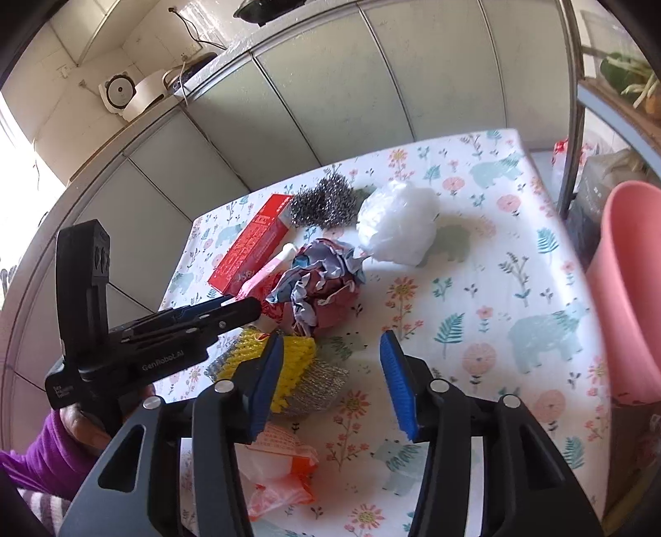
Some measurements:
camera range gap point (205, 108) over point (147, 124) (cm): 17
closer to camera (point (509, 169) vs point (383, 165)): point (509, 169)
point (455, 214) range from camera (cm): 20
